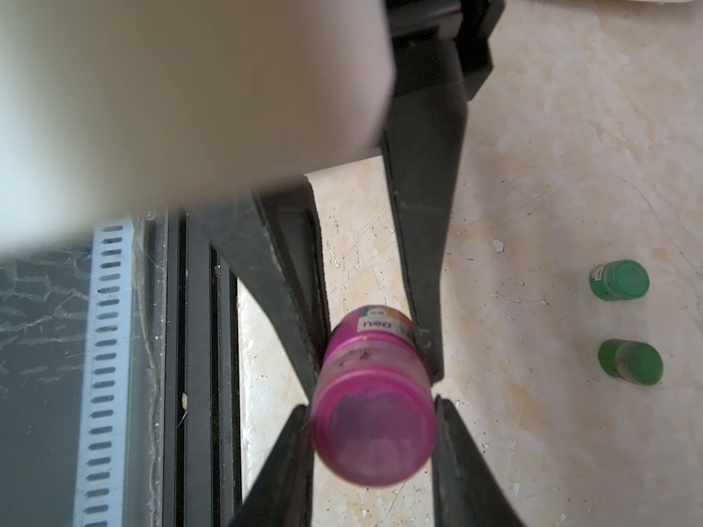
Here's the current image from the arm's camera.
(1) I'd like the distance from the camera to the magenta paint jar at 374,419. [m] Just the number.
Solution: 0.087
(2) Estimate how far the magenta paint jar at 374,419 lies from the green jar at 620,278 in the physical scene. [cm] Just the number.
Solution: 31.4
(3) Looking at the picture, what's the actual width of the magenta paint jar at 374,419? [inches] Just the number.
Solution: 1.2
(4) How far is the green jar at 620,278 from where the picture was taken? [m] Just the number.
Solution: 0.305
